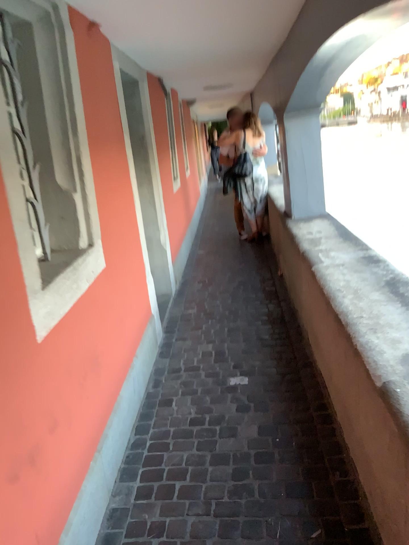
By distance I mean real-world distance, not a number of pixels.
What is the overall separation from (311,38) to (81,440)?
200 centimetres

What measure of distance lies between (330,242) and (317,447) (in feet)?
4.53

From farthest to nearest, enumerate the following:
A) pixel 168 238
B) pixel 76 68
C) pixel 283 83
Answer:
pixel 168 238 → pixel 283 83 → pixel 76 68

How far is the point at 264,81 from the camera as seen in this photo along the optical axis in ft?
13.1

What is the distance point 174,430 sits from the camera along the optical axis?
2.24 metres

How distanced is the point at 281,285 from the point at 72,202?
2.52 metres

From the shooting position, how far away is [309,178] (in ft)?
12.7

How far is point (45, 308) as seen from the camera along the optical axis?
1.50 metres

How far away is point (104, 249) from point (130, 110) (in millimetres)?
1554

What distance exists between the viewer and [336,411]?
206 cm

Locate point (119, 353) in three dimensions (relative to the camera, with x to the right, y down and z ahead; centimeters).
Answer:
(-43, 44, 233)

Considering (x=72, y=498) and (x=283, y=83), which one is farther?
(x=283, y=83)

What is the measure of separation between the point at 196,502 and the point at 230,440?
0.38 metres

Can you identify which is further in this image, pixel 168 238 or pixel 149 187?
pixel 168 238

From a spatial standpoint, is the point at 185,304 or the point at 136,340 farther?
the point at 185,304

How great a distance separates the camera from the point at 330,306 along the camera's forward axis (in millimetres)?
2062

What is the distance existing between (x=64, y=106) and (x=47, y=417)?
4.05ft

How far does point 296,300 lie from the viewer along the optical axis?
3.30 m

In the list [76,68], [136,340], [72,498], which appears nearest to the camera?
[72,498]

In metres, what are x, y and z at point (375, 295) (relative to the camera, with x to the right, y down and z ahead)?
(0.75, 0.13, 1.99)

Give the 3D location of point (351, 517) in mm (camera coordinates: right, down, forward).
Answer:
(527, 894, 1623)

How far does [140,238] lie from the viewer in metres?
3.07

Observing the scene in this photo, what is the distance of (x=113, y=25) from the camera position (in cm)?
238
